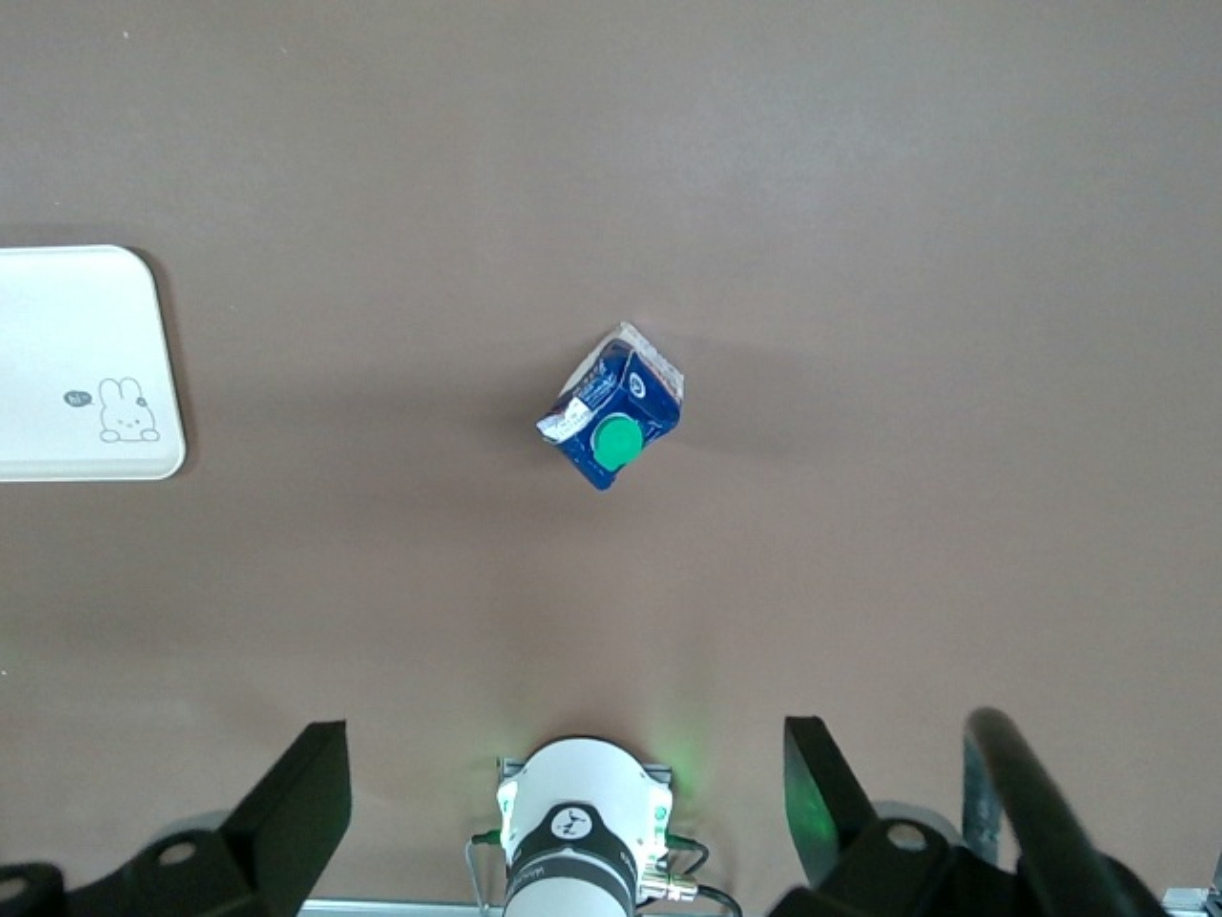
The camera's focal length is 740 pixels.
Prompt: Exceeds 2 centimeters in width: the green cap at <617, 440>?
Response: Yes

Prompt: Tell me how far into the scene the green cap at <617, 440> sits, measured from the camera. [cm] A rough figure will do.
Response: 49 centimeters

